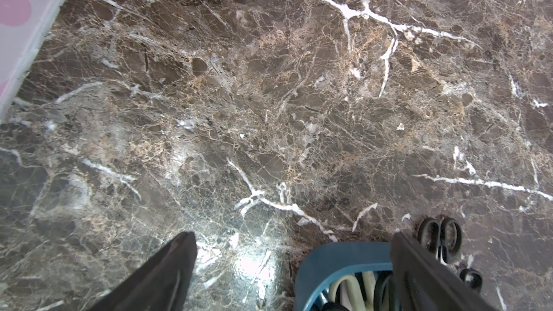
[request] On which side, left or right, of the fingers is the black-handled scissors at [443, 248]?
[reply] Right
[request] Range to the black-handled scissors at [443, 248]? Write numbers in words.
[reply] Twenty-six centimetres
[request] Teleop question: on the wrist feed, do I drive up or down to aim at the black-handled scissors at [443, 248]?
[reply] Down
